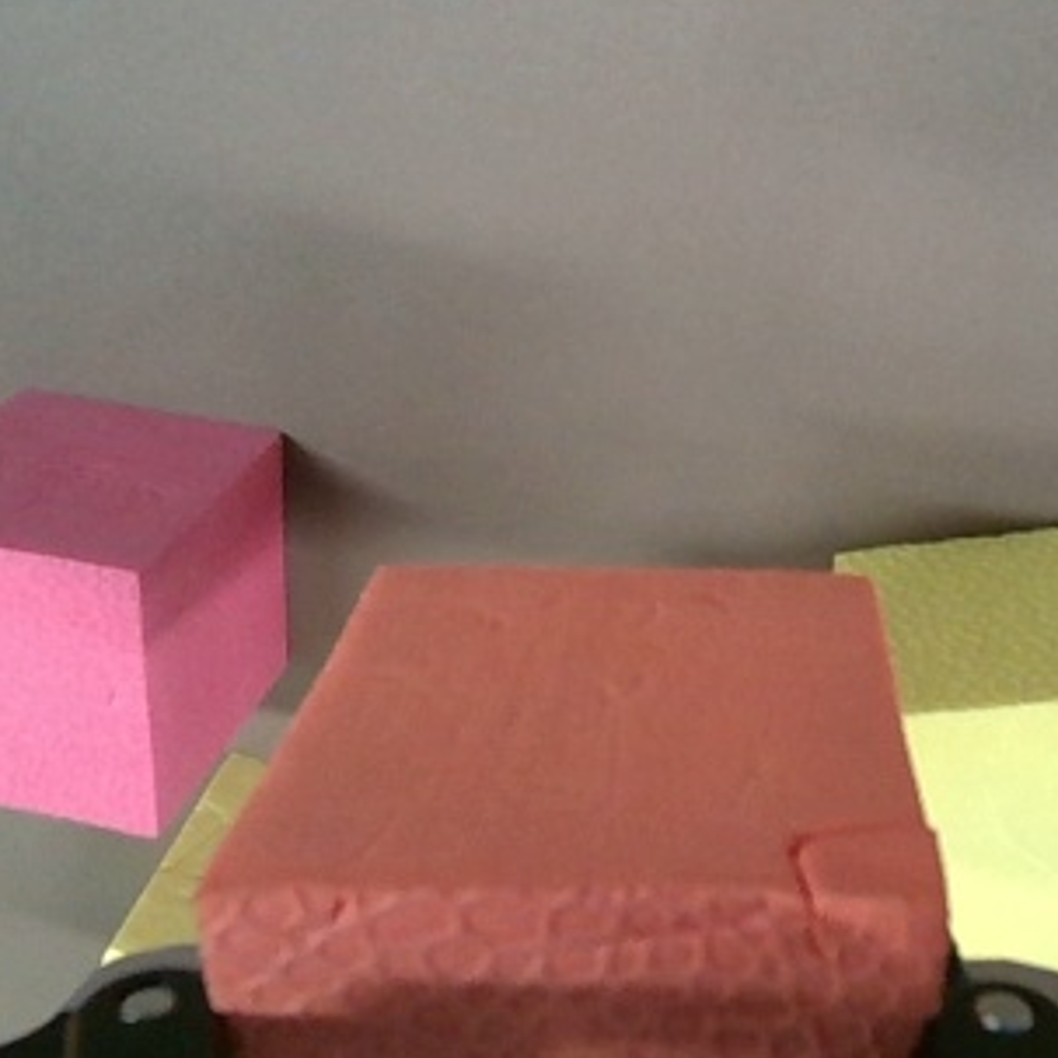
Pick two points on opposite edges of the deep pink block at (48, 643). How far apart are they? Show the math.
True span ≈ 8.2 cm
Edge pixels: (19, 809), (90, 403)
Span in the image = √((90 − 19)² + (809 − 403)²) = 412 px
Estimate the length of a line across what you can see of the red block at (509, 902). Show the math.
True span ≈ 5.8 cm
Edge pixels: (200, 902), (944, 902)
Span in the image = 944 − 200 = 744 px
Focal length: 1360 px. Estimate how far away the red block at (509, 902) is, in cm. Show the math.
Depth = focal length × true span ÷ span in the image = 1360 × 5.8 ÷ 744 = 10.6 cm
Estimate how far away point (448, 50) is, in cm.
25.0
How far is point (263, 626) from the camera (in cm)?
29.2
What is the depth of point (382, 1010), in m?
0.108
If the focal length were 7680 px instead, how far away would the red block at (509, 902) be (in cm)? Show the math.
Depth = focal length × true span ÷ span in the image = 7680 × 5.8 ÷ 744 = 59.9 cm
